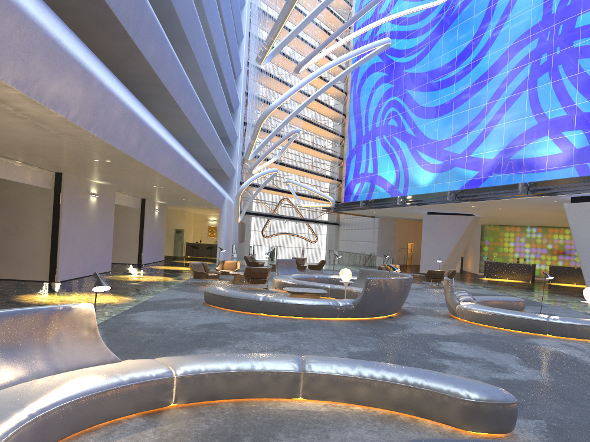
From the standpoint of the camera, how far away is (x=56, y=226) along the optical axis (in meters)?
16.3

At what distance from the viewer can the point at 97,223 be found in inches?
776

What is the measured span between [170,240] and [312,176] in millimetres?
22489

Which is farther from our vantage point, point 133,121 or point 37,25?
point 133,121

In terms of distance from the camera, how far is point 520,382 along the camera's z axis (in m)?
6.99

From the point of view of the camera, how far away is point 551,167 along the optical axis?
22.9 meters

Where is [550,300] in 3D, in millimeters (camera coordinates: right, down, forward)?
(9767, 3055, 19863)

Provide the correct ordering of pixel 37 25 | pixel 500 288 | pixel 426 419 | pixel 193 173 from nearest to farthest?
pixel 426 419 < pixel 37 25 < pixel 193 173 < pixel 500 288

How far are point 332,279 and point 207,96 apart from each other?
13533 mm

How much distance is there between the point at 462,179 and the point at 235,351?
23.4 metres

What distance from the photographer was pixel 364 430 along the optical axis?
486 cm

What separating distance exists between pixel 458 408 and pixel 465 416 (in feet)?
0.30

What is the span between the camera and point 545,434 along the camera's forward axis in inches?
198

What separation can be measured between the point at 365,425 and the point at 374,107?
117 feet

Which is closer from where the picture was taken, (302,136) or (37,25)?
(37,25)

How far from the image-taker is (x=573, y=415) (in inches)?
223

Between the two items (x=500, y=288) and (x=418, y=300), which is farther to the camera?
(x=500, y=288)

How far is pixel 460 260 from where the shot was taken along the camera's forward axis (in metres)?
39.3

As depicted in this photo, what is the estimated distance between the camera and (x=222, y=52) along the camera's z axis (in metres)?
28.1

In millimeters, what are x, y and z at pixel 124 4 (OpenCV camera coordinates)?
(-3405, -4333, 10607)

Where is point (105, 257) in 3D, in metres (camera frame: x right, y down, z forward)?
(-7.57, 1.48, 20.90)

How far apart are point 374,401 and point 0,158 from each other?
11.7m

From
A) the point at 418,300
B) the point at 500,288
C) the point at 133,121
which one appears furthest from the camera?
the point at 500,288
